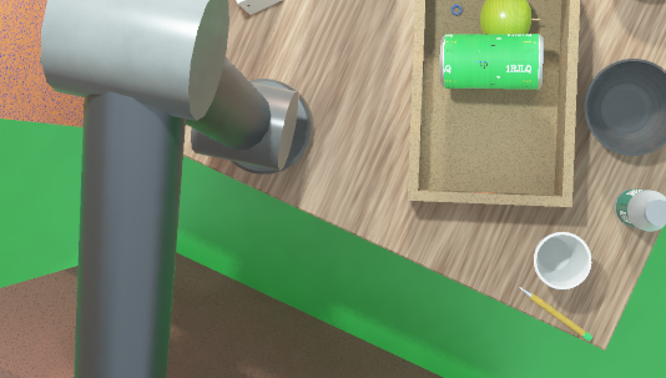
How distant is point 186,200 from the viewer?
73.49 inches

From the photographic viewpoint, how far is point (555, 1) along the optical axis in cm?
119.5

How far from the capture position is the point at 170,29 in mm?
615

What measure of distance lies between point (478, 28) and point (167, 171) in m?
0.642

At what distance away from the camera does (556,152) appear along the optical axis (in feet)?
3.905

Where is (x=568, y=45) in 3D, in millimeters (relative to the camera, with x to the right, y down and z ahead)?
(285, -174, 1124)

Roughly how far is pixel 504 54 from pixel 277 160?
29.7cm

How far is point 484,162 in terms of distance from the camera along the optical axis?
3.967 feet

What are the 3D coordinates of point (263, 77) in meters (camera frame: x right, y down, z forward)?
(-0.091, -0.146, 1.238)

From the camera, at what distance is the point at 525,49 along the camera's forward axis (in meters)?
1.096

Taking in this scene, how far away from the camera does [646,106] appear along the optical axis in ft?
3.889

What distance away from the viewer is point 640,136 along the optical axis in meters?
1.181

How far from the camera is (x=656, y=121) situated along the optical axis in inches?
46.38

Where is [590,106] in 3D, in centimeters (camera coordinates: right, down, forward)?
(32.7, -10.4, 117.6)
